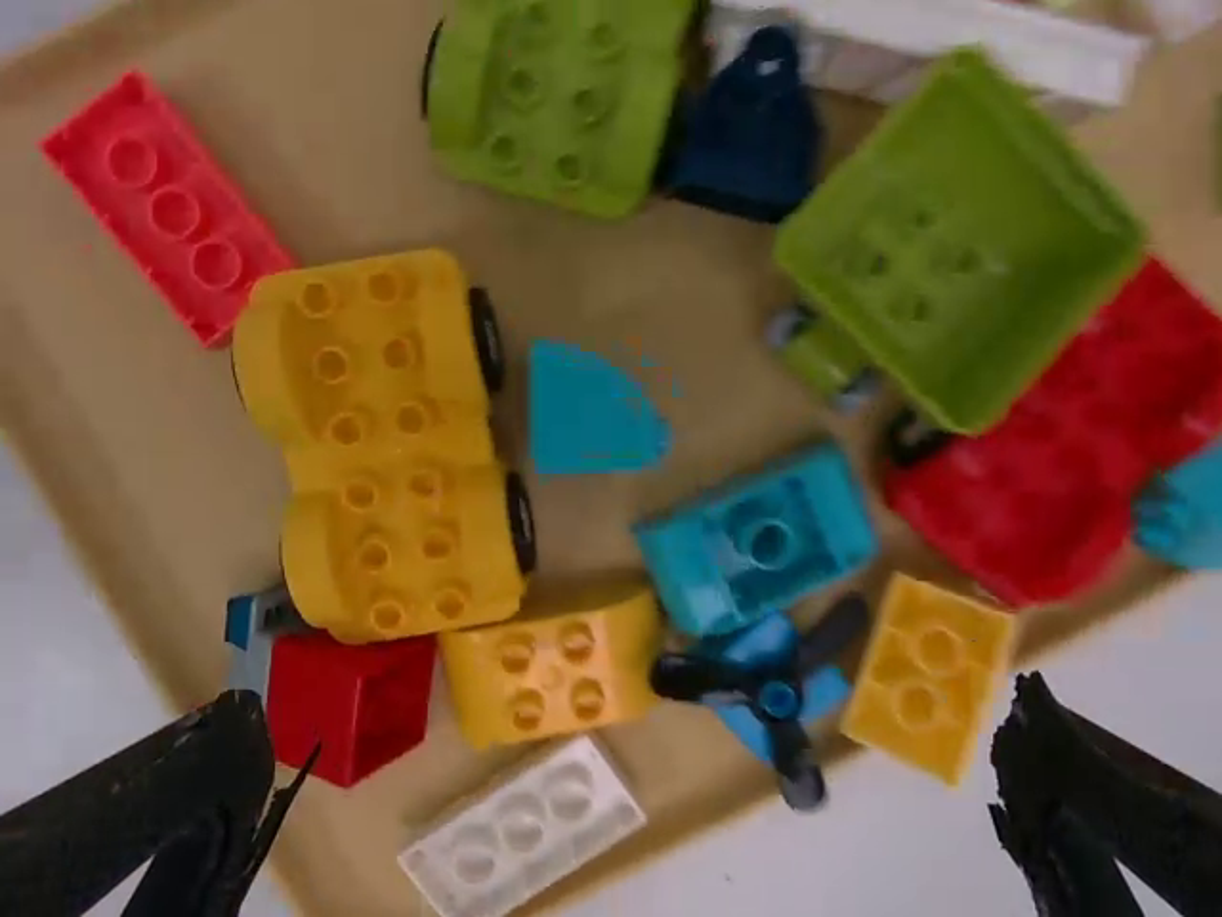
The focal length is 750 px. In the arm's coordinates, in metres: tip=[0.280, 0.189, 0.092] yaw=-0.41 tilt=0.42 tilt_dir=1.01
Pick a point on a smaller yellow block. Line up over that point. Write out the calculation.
Smaller yellow block: pixel (930, 681)
Spot straight below the gripper: (601, 567)
Error right in the image ≈ 0.087 m
Error up in the image ≈ -0.027 m
Image right, in the arm's axes = (cos(yaw), sin(yaw)) = (cos(-0.41), sin(-0.41)) = (0.917, -0.399)
Image up, in the arm's axes = (-sin(yaw), cos(yaw)) = (0.399, 0.917)
Move = error right * image right + error up * image up = 0.087 * (0.917, -0.399) + (-0.027) * (0.399, 0.917) = (0.069, -0.059) m
Target = tip + move = (0.280, 0.189) + (0.069, -0.059) = (0.349, 0.130) m
Distance to move = sqrt(0.069^2 + (-0.059)^2) = 0.091 m
Lined up before the move (within 0.02 m)? 0.091 >= 0.02, so no
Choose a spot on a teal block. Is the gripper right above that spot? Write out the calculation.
Teal block: pixel (758, 541)
Spot straight below the gripper: (601, 567)
Error right in the image ≈ 0.041 m
Error up in the image ≈ 0.010 m
Image right, in the arm's axes = (cos(yaw), sin(yaw)) = (cos(-0.41), sin(-0.41)) = (0.917, -0.399)
Image up, in the arm's axes = (-sin(yaw), cos(yaw)) = (0.399, 0.917)
Move = error right * image right + error up * image up = 0.041 * (0.917, -0.399) + 0.010 * (0.399, 0.917) = (0.042, -0.007) m
Target = tip + move = (0.280, 0.189) + (0.042, -0.007) = (0.322, 0.182) m
Distance to move = sqrt(0.042^2 + (-0.007)^2) = 0.043 m
Lined up (within 0.02 m)? 0.043 >= 0.02, so no
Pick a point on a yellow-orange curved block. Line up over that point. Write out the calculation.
Yellow-orange curved block: pixel (552, 669)
Spot straight below the gripper: (601, 567)
Error right in the image ≈ -0.014 m
Error up in the image ≈ -0.023 m
Image right, in the arm's axes = (cos(yaw), sin(yaw)) = (cos(-0.41), sin(-0.41)) = (0.917, -0.399)
Image up, in the arm's axes = (-sin(yaw), cos(yaw)) = (0.399, 0.917)
Move = error right * image right + error up * image up = -0.014 * (0.917, -0.399) + (-0.023) * (0.399, 0.917) = (-0.022, -0.016) m
Target = tip + move = (0.280, 0.189) + (-0.022, -0.016) = (0.258, 0.173) m
Distance to move = sqrt((-0.022)^2 + (-0.016)^2) = 0.027 m
Lined up before the move (within 0.02 m)? 0.027 >= 0.02, so no
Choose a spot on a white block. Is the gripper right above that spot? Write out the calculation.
White block: pixel (526, 831)
Spot straight below the gripper: (601, 567)
Error right in the image ≈ -0.023 m
Error up in the image ≈ -0.075 m
Image right, in the arm's axes = (cos(yaw), sin(yaw)) = (cos(-0.41), sin(-0.41)) = (0.917, -0.399)
Image up, in the arm's axes = (-sin(yaw), cos(yaw)) = (0.399, 0.917)
Move = error right * image right + error up * image up = -0.023 * (0.917, -0.399) + (-0.075) * (0.399, 0.917) = (-0.051, -0.060) m
Target = tip + move = (0.280, 0.189) + (-0.051, -0.060) = (0.229, 0.129) m
Distance to move = sqrt((-0.051)^2 + (-0.060)^2) = 0.079 m
Lined up (within 0.02 m)? 0.079 >= 0.02, so no
